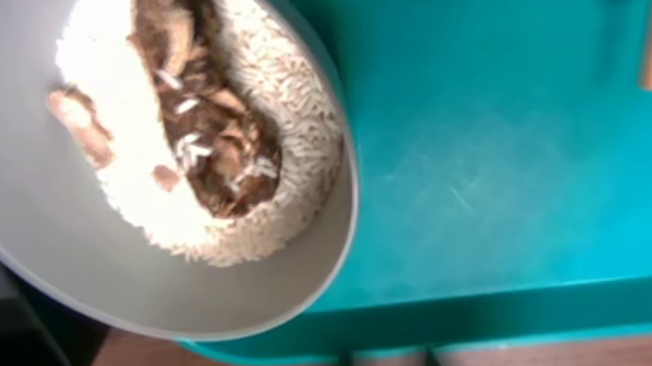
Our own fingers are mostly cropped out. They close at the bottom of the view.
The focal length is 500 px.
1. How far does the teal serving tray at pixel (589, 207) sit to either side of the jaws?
The sideways correction needed to align the end effector with the teal serving tray is 7.0 cm right.
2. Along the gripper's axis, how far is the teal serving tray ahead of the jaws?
In the gripper's forward direction, the gap from the tips to the teal serving tray measures 8.3 cm.
